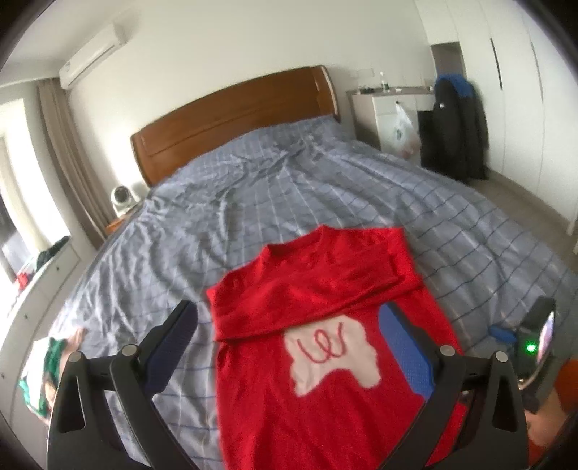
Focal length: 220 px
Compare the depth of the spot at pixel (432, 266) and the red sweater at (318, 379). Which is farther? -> The spot at pixel (432, 266)
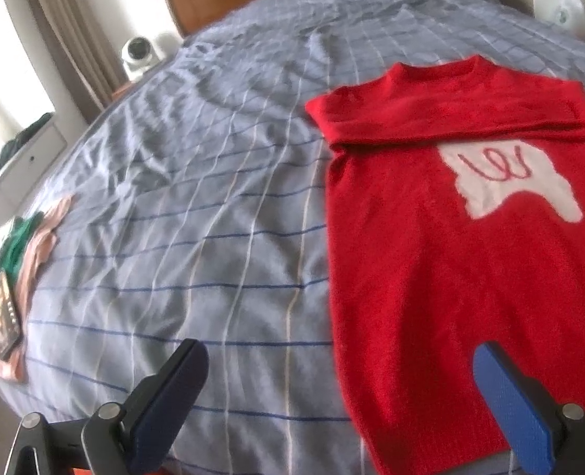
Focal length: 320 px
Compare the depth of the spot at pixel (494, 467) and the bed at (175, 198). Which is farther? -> The bed at (175, 198)
